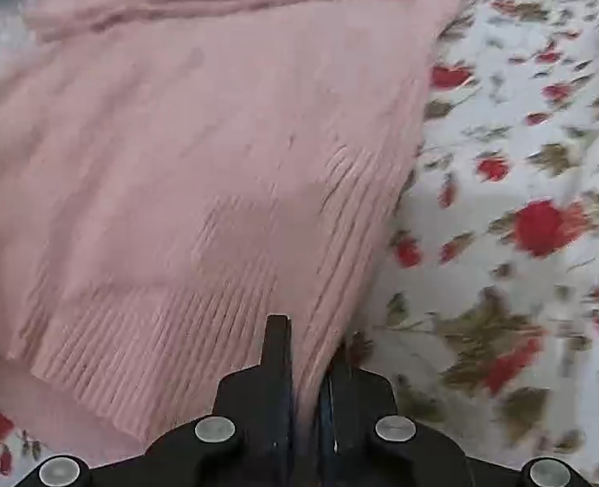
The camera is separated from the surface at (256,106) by 21.9cm.
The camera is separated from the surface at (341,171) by 17.3cm.
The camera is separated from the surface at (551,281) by 12.9cm.
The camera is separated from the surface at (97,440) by 14.9cm.
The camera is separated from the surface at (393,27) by 24.4cm.
